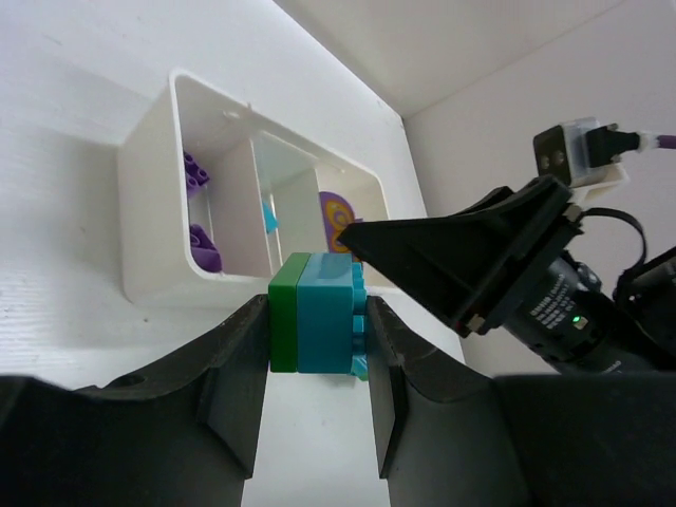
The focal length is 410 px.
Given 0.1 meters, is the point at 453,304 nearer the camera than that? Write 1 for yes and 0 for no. 0
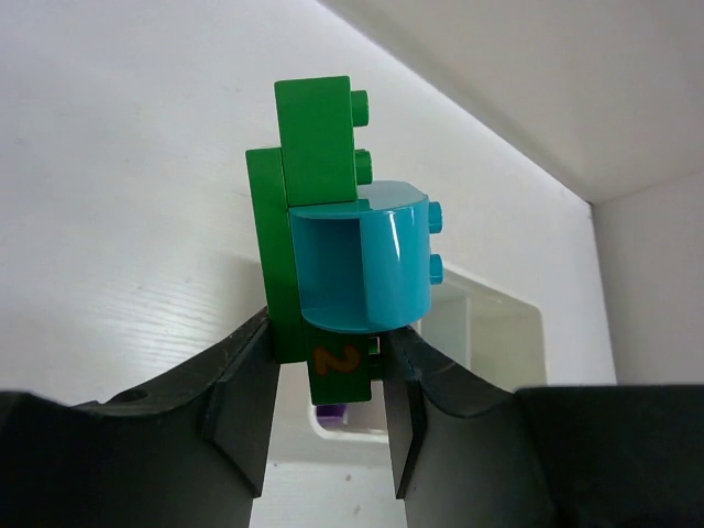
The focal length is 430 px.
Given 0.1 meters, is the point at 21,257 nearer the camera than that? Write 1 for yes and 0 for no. 0
